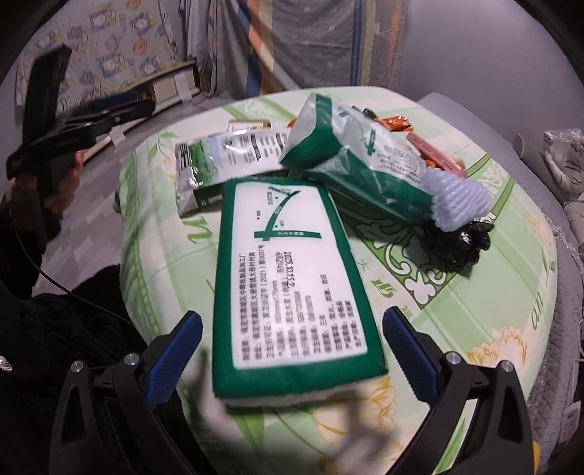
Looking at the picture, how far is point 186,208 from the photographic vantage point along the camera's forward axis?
0.647 ft

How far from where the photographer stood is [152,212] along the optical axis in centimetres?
21.4

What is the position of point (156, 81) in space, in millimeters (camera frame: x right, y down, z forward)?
(-1364, -1670, 1462)

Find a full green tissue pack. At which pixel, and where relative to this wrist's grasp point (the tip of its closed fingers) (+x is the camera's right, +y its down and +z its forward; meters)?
[292,292], offset (-0.001, -0.014, -0.019)

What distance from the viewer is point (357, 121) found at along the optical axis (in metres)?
0.177

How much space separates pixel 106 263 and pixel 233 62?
1.868 m

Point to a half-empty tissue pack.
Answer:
(350, 157)

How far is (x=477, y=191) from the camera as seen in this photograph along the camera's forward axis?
0.180m

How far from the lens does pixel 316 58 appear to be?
1110 mm

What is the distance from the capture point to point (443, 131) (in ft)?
1.279

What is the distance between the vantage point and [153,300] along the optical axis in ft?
0.525

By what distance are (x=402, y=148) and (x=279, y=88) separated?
1713 mm

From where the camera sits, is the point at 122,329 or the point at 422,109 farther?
the point at 422,109

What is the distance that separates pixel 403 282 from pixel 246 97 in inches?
82.35

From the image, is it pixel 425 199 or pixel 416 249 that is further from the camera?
pixel 416 249

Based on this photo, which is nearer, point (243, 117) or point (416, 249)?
point (416, 249)

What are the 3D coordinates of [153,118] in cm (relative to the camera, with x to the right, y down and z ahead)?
(-142.6, -133.5, 168.7)

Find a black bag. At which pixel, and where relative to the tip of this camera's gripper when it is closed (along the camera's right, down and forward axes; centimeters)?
(464, 241), offset (16.8, -4.3, 4.4)

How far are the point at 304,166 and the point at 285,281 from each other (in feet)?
0.338

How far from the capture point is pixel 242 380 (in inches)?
3.28
